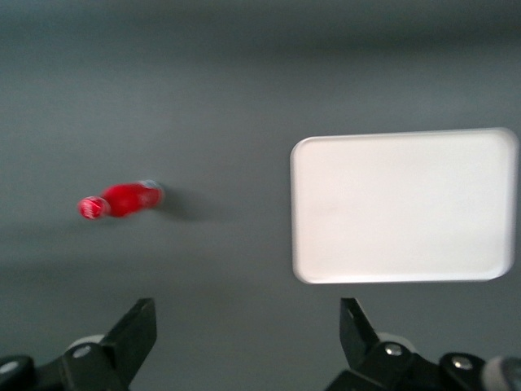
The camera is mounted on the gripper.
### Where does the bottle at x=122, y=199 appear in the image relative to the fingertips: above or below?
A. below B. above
B

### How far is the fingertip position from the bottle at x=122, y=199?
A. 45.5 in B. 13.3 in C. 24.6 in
B

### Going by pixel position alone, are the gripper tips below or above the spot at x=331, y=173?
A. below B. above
A

